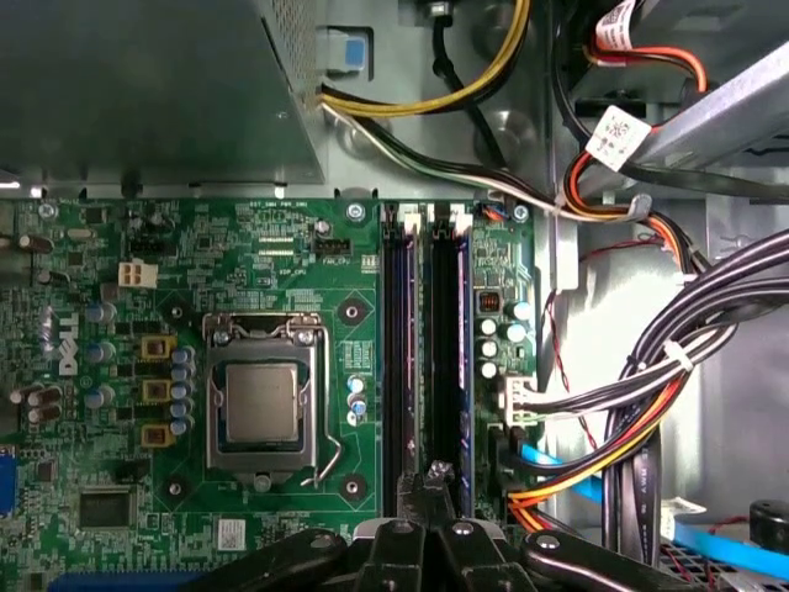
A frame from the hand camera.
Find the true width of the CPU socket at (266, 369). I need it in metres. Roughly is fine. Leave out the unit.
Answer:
0.05
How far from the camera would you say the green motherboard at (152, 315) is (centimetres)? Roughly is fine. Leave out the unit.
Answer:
21
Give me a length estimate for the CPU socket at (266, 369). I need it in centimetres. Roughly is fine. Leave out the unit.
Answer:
7
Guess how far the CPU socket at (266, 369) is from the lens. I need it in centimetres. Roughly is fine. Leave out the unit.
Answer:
20
